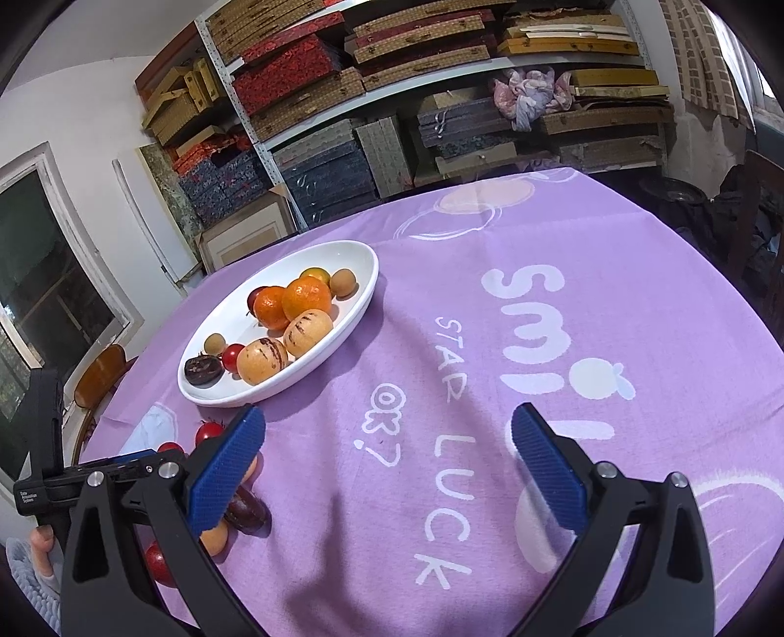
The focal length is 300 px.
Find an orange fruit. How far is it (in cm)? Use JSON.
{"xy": [306, 293], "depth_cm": 26.4}
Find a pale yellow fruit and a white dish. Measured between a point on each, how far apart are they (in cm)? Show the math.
Pale yellow fruit: at (311, 326), depth ≈ 22.6 cm
White dish: at (230, 319), depth ≈ 36.9 cm
Offset across the image ≈ 15.5 cm
Depth offset = 36.9 - 22.6 = 14.3 cm
Straight-line distance = √(offset across the image² + depth offset²) = √(15.5² + 14.3²) = 21.1 cm
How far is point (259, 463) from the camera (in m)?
0.192
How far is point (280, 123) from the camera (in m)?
1.050
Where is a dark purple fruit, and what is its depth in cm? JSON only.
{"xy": [246, 514], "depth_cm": 13.5}
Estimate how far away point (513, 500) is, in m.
0.117
